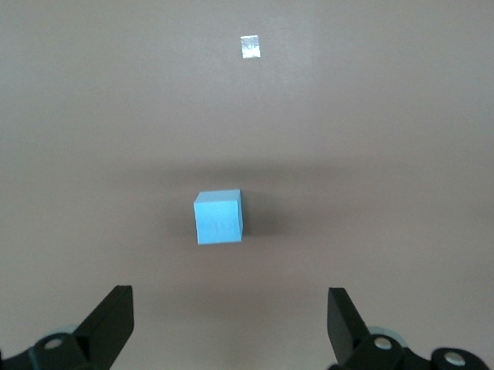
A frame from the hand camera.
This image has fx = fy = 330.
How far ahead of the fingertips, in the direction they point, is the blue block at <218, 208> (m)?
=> 0.285 m
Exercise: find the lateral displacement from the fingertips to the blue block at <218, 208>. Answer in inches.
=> left: 1.4 in
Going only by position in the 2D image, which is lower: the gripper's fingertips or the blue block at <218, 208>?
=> the gripper's fingertips
